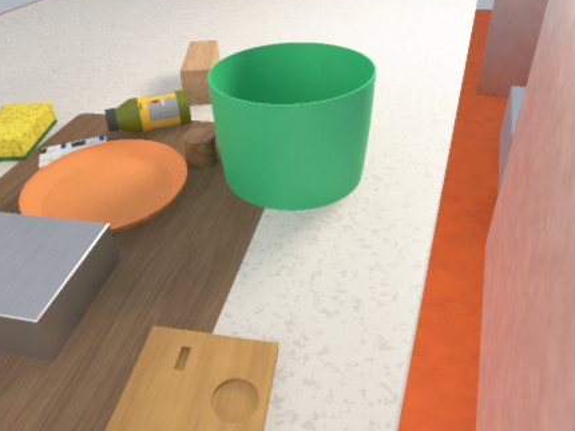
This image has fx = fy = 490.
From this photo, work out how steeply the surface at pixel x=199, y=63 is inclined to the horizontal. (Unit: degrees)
~1°
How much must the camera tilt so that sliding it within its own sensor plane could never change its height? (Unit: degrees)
~52°
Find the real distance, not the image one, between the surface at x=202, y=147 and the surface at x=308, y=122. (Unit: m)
~0.16 m
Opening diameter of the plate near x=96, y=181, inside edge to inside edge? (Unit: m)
~0.18 m
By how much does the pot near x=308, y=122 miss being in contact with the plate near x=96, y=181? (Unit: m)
~0.04 m
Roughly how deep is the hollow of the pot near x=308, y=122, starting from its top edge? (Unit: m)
~0.12 m
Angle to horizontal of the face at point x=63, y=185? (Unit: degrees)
~2°
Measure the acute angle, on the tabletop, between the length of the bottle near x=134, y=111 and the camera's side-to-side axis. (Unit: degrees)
~19°
